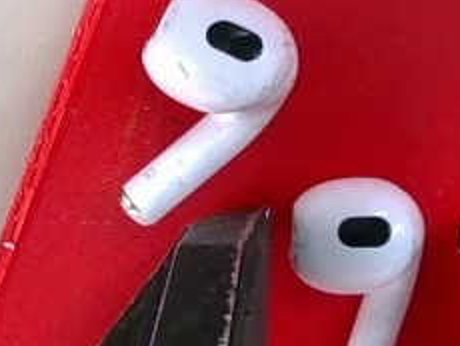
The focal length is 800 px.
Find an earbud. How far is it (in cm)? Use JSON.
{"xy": [221, 53], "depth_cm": 9.4}
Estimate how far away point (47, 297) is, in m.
0.11
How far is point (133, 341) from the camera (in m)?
0.07
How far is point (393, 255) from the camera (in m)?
0.11
